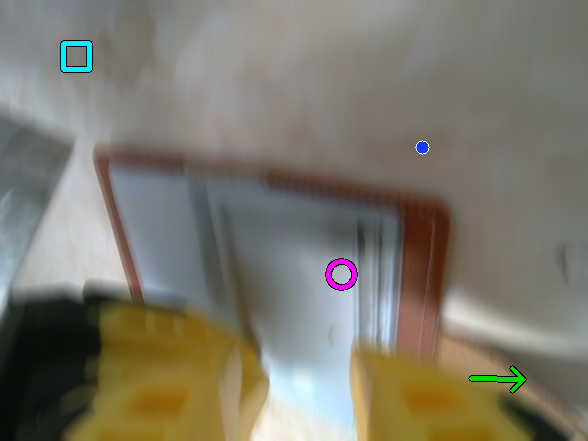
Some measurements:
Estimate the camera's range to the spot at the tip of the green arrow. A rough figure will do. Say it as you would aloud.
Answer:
Ten centimetres
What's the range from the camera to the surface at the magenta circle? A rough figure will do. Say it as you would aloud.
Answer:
Eleven centimetres
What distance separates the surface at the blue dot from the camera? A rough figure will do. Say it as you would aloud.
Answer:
Nine centimetres
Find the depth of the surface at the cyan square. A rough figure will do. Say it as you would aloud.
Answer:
Sixteen centimetres
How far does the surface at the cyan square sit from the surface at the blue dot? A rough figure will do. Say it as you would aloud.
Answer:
Sixteen centimetres
